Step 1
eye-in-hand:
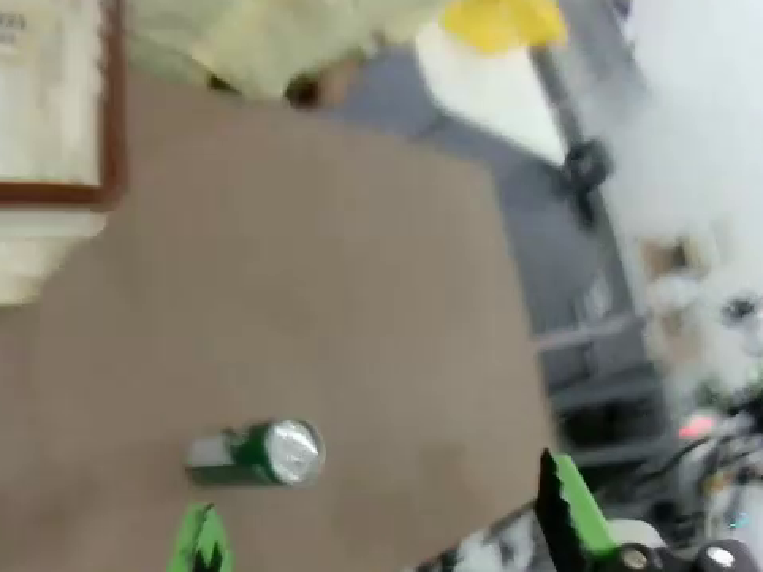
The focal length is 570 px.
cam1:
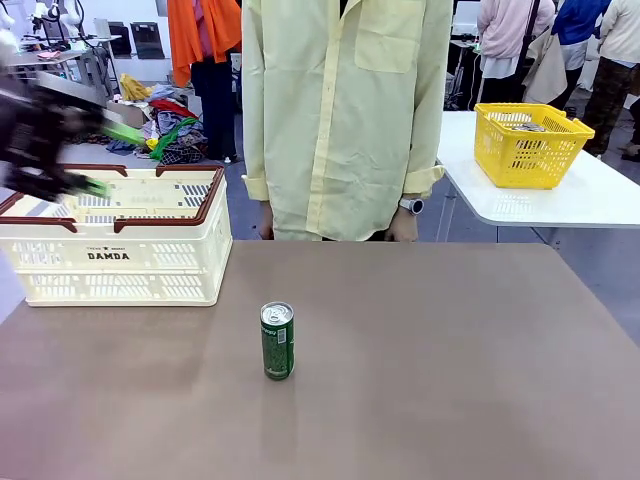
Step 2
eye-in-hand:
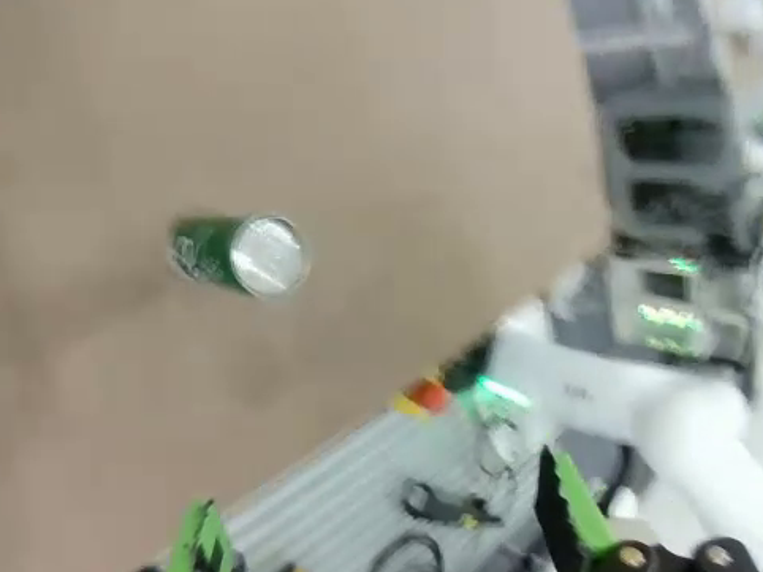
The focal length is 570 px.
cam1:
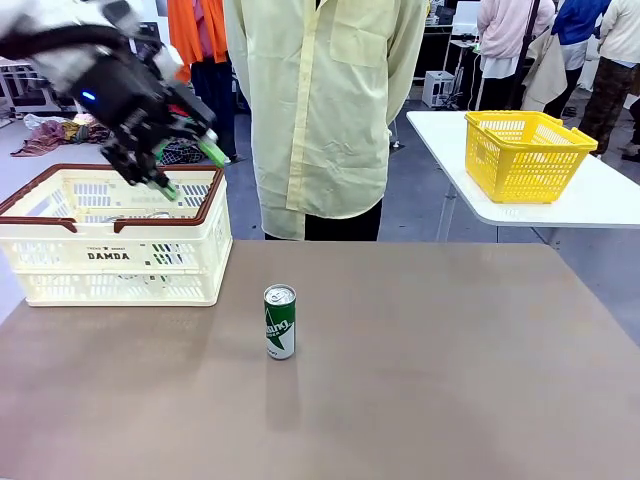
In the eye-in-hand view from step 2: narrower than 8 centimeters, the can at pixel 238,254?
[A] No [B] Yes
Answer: B
